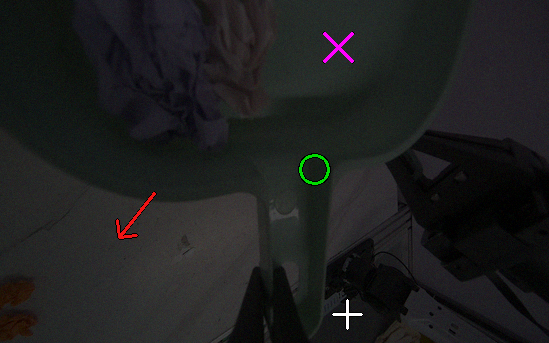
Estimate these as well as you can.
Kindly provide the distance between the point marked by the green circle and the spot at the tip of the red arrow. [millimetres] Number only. 302
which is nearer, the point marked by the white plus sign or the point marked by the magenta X point marked by the magenta X
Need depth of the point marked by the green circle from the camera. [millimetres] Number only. 74
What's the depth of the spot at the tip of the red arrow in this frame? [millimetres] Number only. 262
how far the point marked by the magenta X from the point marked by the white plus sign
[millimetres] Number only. 649
